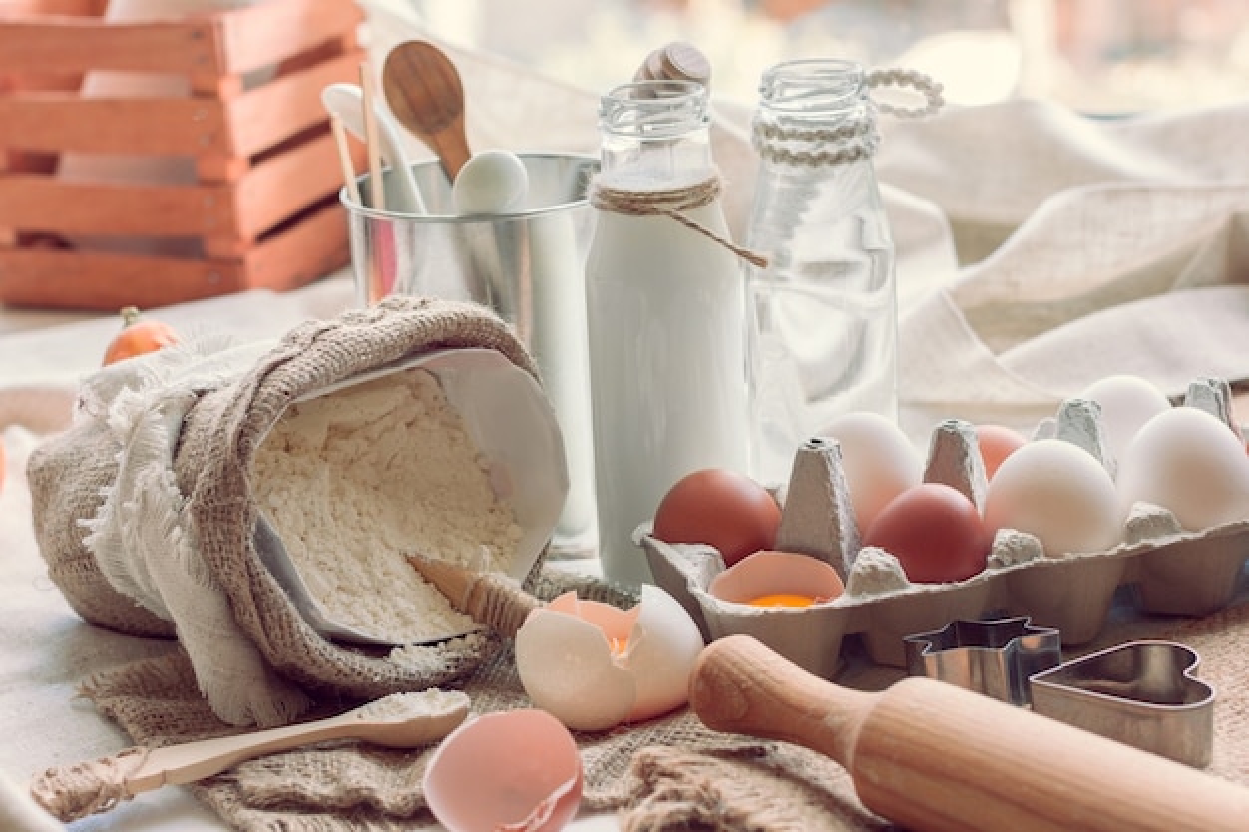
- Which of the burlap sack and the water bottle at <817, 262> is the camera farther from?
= water bottle
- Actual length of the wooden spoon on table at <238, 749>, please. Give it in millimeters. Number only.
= 153
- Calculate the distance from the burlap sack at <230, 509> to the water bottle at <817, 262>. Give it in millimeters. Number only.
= 290
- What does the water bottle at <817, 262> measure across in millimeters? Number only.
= 59
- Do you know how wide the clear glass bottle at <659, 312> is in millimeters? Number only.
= 61
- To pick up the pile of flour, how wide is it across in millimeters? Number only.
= 102
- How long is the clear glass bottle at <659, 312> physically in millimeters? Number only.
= 194
